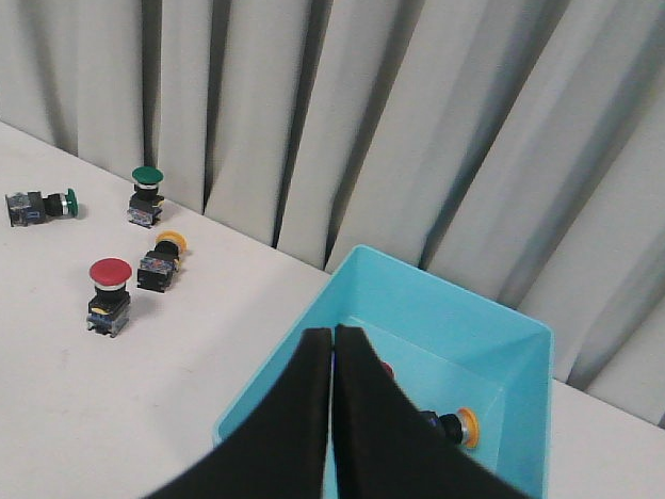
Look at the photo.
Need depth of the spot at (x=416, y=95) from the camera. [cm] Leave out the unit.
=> 54.3
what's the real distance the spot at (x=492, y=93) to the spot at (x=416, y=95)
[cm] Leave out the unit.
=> 7.8
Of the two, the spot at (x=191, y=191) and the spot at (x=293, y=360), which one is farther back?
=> spot at (x=191, y=191)
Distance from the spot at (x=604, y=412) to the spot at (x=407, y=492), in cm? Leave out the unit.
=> 67.5
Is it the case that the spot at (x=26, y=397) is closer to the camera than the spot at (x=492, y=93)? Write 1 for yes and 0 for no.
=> 1
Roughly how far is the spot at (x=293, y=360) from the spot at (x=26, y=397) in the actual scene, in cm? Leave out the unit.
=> 46.8
